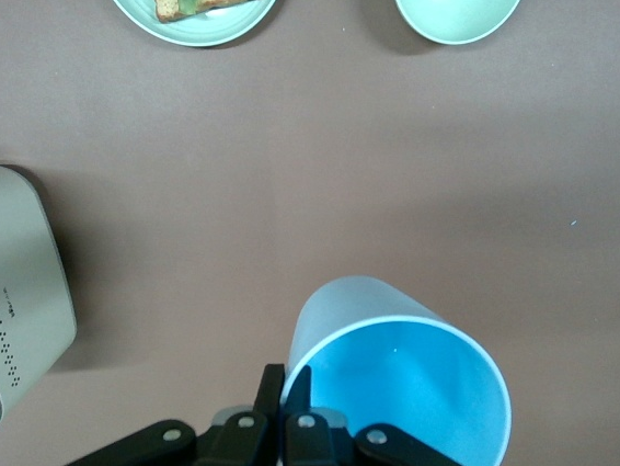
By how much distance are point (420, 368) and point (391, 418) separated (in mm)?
26

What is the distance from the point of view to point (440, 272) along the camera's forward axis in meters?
0.56

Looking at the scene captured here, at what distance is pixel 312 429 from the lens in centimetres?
11.3

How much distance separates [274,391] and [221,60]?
42.9 centimetres

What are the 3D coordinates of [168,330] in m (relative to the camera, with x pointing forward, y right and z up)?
(0.578, -0.194, -0.134)

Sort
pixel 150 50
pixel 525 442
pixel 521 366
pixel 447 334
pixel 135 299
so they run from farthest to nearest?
pixel 525 442 > pixel 521 366 > pixel 135 299 > pixel 150 50 > pixel 447 334

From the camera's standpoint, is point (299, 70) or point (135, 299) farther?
point (135, 299)

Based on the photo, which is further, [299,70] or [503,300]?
[503,300]

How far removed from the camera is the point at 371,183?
0.53 m

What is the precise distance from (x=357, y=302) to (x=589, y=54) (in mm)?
507

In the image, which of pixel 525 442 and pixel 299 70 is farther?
pixel 525 442

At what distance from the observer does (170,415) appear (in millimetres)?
620

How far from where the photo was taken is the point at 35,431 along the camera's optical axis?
0.62 meters

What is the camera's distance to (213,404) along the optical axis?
617mm

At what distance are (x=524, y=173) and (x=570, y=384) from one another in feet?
1.12

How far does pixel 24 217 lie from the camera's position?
18.48 inches

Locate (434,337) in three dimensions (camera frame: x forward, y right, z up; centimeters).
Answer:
(18.6, 5.5, -4.6)

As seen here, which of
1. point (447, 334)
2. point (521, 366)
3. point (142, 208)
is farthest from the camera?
point (521, 366)

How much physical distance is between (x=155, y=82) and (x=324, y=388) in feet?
1.35

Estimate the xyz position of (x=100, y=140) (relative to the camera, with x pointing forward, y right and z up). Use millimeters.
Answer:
(500, -246, 108)

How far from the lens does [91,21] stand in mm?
463

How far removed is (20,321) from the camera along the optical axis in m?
0.44
